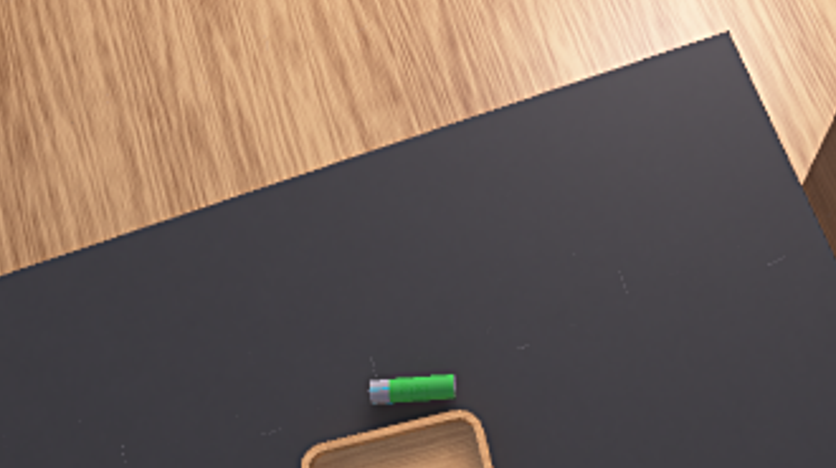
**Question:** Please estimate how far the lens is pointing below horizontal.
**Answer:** Approx. 68°

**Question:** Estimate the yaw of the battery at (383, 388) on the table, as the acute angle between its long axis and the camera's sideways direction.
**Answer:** Approx. 2°

